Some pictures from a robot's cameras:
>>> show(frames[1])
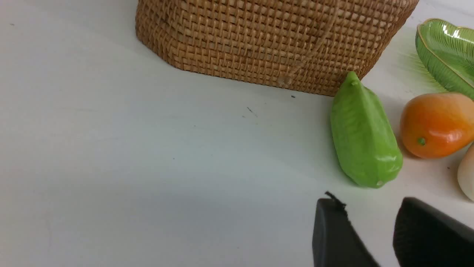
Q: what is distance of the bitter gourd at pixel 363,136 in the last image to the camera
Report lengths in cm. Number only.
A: 27.3
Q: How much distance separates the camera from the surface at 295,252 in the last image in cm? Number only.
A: 22.8
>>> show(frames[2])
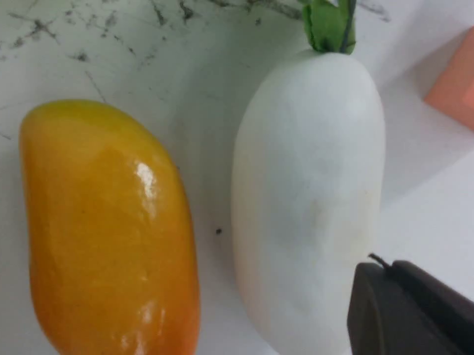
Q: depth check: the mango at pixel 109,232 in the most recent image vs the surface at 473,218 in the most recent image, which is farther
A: surface at 473,218 in the most recent image
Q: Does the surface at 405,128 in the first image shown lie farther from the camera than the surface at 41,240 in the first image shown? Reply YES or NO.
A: YES.
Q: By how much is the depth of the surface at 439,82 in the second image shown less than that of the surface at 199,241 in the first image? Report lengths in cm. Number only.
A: 3.0
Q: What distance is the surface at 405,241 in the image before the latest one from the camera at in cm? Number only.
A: 11.2
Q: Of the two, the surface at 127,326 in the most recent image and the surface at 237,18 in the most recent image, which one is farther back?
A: surface at 237,18 in the most recent image
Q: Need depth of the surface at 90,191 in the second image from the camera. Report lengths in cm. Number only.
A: 14.2
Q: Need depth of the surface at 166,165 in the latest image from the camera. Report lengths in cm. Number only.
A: 15.5
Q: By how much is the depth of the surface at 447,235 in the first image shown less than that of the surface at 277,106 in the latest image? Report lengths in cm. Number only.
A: 4.8
